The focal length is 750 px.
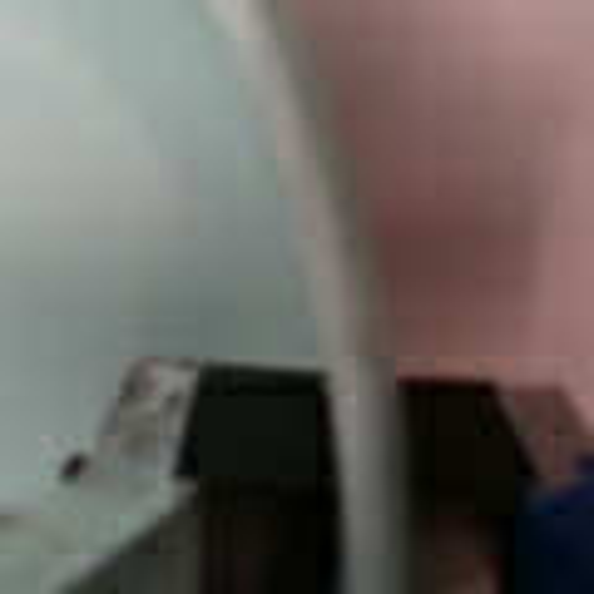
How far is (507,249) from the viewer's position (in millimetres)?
171

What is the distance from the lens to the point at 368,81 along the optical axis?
162mm

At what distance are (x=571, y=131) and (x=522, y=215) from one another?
2.0cm

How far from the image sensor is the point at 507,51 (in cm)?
15.4

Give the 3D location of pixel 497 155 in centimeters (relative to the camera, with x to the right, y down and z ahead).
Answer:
(3.8, -3.5, 16.2)

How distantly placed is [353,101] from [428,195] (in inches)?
1.06

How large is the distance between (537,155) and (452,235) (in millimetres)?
26

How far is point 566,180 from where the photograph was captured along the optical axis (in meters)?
0.158

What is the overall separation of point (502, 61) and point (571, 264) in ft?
0.150

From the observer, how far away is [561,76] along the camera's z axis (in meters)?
0.153

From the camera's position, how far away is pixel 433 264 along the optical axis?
17.8 cm

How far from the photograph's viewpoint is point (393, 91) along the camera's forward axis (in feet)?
0.529

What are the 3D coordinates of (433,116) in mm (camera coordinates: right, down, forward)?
(24, -44, 162)

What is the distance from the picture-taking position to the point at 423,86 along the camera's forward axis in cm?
16.0

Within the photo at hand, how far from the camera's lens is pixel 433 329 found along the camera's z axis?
0.598 feet

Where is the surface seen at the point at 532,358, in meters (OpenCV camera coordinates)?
(0.049, 0.009, 0.175)

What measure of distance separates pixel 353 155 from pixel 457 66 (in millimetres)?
29
